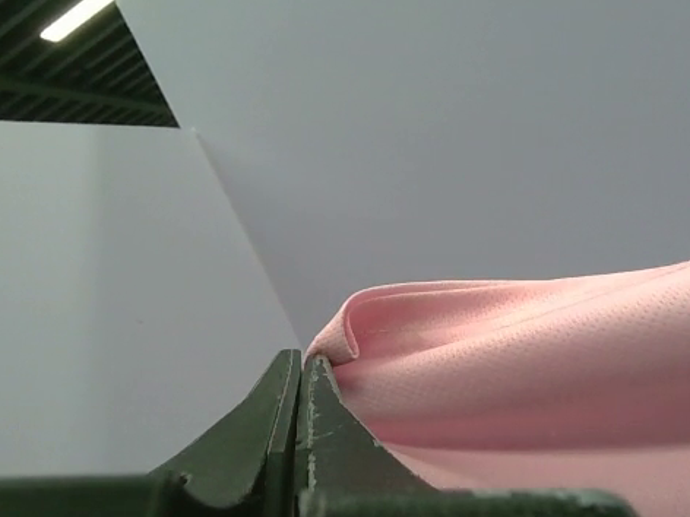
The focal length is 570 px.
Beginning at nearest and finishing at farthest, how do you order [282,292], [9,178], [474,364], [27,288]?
[474,364] → [27,288] → [9,178] → [282,292]

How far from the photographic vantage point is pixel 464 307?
0.157 meters

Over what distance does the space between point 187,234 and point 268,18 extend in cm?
24.6

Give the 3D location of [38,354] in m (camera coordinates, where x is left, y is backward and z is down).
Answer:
(0.212, -0.385, 0.066)

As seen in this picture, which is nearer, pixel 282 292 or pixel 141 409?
pixel 141 409

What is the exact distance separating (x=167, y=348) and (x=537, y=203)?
37.7cm

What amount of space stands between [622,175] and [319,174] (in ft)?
0.990

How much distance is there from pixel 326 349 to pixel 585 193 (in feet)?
1.587

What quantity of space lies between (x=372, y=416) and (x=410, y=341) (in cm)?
2.5

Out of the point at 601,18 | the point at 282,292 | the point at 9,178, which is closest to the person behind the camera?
the point at 9,178

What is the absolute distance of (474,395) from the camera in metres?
0.134

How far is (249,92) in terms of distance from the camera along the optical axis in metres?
0.629

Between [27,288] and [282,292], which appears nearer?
[27,288]

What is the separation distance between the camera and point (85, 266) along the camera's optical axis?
0.453m

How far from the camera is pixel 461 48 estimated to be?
56.4 centimetres

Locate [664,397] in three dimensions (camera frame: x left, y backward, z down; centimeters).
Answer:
(-7.3, -13.0, 3.2)

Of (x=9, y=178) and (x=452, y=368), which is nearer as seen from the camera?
(x=452, y=368)

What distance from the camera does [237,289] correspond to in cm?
61.1

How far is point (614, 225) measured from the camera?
1.814ft

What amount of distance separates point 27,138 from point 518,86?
0.444 metres

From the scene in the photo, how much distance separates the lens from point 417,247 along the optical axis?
1.990ft

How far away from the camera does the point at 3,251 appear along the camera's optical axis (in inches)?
15.62

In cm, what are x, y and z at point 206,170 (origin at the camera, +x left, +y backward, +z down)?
(16.3, -66.9, -10.4)
